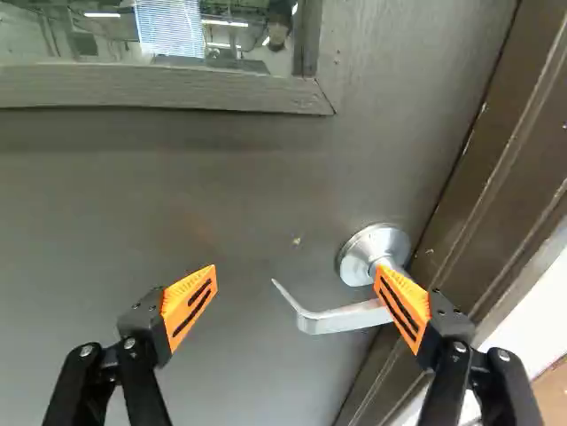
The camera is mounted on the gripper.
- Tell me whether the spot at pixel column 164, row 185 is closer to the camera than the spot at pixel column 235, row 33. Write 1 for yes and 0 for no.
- 0
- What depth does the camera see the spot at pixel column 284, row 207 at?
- 18.2 cm
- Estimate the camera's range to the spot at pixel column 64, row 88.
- 10.4 cm
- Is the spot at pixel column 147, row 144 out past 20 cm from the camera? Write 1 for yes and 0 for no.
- 0
